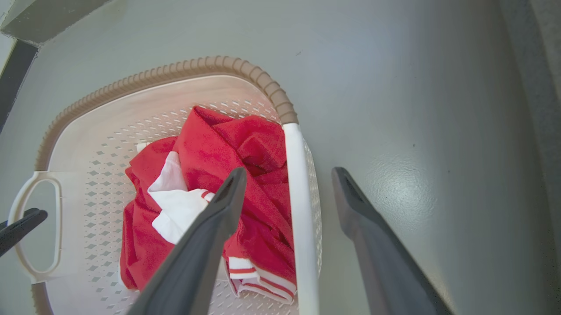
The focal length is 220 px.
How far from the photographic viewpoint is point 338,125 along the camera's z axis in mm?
248

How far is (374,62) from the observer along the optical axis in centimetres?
24.3

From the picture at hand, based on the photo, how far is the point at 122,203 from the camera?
0.284 metres

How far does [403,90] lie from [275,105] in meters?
0.171

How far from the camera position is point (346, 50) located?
0.841 ft

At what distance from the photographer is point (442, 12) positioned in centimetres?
22.1

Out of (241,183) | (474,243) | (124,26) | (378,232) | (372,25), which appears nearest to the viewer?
(378,232)

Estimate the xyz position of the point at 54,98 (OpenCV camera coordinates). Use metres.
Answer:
(-0.583, -0.149, 0.525)

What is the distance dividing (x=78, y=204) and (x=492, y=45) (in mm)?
476

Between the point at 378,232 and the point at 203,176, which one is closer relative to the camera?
the point at 378,232

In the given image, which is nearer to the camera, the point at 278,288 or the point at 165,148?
the point at 278,288

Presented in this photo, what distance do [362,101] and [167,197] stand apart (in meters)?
0.226

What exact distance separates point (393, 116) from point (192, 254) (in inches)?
9.19

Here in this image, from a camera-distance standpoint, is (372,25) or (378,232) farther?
(372,25)

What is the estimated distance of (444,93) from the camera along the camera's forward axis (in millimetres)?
213

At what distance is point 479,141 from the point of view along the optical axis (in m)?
0.197

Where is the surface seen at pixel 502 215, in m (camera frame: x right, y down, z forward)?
(0.198, 0.052, 0.183)

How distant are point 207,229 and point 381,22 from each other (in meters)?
0.287

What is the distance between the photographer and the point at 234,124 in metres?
0.208

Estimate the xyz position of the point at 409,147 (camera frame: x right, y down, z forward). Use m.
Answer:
(0.134, -0.009, 0.220)

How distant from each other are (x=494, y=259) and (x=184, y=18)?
527mm

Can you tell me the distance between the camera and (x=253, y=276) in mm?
166

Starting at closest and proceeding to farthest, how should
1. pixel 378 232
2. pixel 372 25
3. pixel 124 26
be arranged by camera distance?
pixel 378 232 → pixel 372 25 → pixel 124 26
